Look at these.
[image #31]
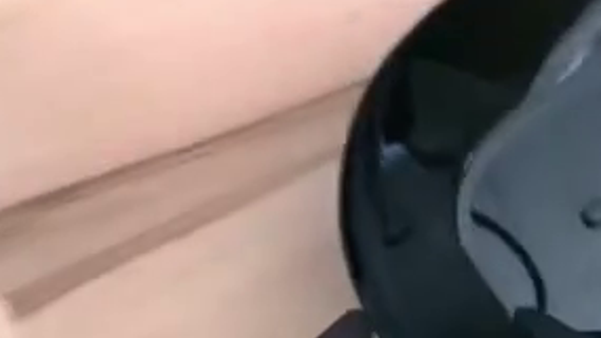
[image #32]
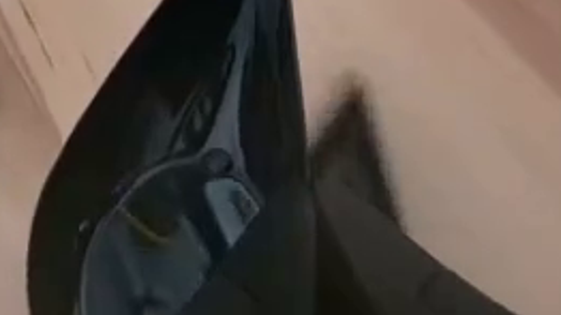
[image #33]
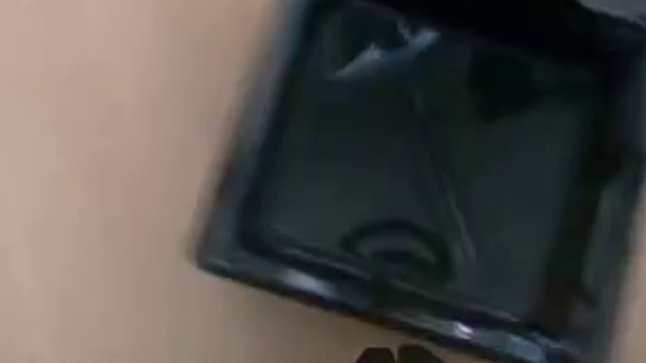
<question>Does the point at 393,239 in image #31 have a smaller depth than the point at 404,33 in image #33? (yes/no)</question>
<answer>yes</answer>
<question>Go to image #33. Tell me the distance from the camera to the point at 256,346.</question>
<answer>121mm</answer>
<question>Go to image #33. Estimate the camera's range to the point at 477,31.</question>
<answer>120mm</answer>
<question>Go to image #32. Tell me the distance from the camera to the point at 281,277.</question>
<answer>74mm</answer>
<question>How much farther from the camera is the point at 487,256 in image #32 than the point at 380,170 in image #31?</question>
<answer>68mm</answer>
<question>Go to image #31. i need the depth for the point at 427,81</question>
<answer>99mm</answer>
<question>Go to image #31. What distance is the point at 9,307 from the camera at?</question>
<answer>124mm</answer>
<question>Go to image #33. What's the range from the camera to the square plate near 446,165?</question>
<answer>113mm</answer>
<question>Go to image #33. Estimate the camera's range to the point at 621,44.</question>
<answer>111mm</answer>
